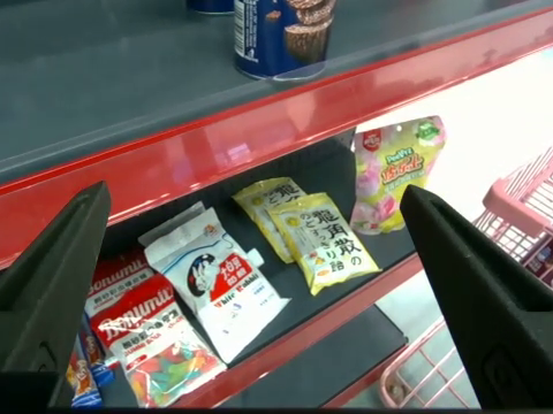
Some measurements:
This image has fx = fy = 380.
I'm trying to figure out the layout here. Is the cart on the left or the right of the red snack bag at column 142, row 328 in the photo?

Right

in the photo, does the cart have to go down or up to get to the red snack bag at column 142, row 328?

Down

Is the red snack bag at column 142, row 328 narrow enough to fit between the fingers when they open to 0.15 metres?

Yes

